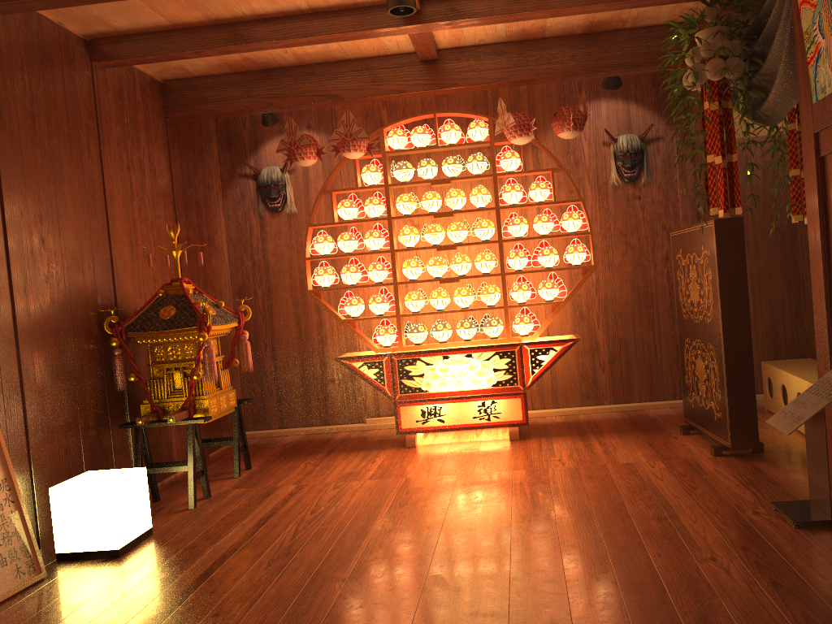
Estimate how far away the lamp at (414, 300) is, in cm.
489.5
